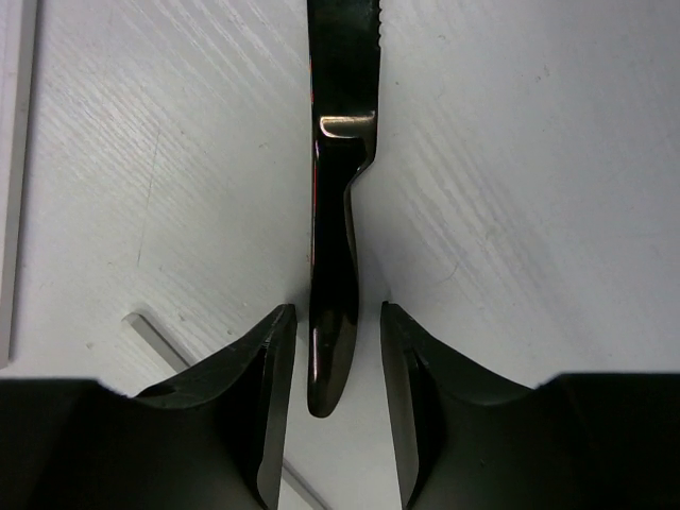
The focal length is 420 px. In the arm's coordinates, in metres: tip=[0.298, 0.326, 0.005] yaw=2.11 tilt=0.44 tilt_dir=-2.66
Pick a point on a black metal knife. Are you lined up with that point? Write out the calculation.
Black metal knife: at (343, 26)
Where the gripper would land: (336, 311)
Error right in the image: about 0.004 m
Error up in the image: about 0.090 m
Image right, in the arm's axes = (cos(yaw), sin(yaw)) = (cos(2.11), sin(2.11)) = (-0.513, 0.858)
Image up, in the arm's axes = (-sin(yaw), cos(yaw)) = (-0.858, -0.513)
Move = error right * image right + error up * image up = 0.004 * (-0.513, 0.858) + 0.090 * (-0.858, -0.513) = (-0.079, -0.043) m
Target = tip + move = (0.298, 0.326) + (-0.079, -0.043) = (0.219, 0.283) m
Distance to move = sqrt((-0.079)^2 + (-0.043)^2) = 0.090 m
Lined up (within 0.02 m)? 0.090 >= 0.02, so no
